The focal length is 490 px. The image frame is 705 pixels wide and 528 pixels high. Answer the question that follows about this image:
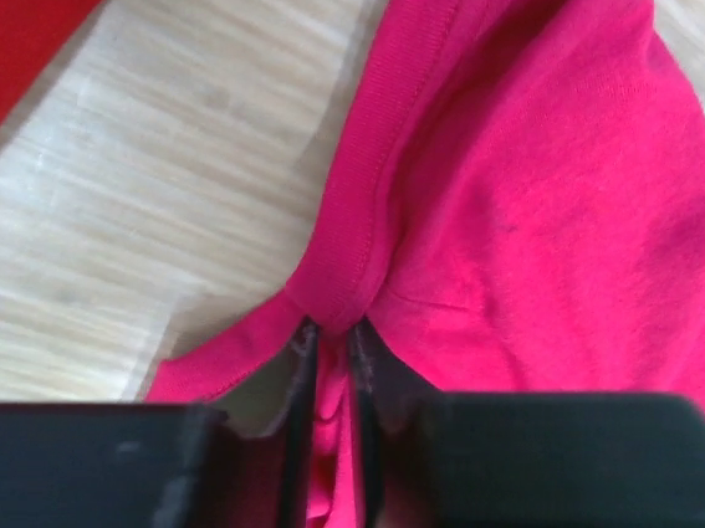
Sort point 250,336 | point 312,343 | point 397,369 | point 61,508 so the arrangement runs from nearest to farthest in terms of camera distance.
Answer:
point 61,508
point 397,369
point 312,343
point 250,336

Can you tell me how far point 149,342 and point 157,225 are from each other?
0.038m

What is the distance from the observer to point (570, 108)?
0.427 ft

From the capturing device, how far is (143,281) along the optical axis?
137 mm

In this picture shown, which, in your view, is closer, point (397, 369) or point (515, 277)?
point (397, 369)

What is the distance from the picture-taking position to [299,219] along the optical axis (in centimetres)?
13.8

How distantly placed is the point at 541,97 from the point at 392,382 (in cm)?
8.7

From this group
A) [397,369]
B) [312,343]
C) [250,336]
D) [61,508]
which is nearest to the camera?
[61,508]

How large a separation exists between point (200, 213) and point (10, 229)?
1.91 inches

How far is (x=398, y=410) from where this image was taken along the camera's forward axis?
7.6cm

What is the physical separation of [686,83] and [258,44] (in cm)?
11.5

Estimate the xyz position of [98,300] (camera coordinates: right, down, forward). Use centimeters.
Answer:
(-7.2, 1.0, 13.8)

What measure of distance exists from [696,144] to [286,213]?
4.73 inches

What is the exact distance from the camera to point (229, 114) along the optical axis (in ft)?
0.401

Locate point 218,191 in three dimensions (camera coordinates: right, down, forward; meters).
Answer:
(-0.036, -0.019, 0.130)

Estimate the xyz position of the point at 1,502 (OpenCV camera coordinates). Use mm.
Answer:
(-22, 15, 30)

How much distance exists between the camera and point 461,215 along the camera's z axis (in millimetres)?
140

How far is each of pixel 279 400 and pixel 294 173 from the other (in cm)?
6.9

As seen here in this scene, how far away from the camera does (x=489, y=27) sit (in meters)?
0.124

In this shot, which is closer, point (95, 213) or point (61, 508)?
point (61, 508)

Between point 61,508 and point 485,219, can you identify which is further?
point 485,219

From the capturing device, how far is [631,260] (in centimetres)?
15.8

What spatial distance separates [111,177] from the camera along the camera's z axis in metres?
0.124
